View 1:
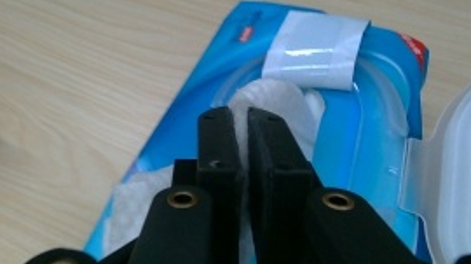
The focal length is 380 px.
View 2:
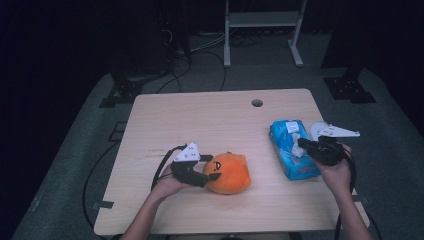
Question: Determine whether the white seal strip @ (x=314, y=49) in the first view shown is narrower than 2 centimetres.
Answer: no

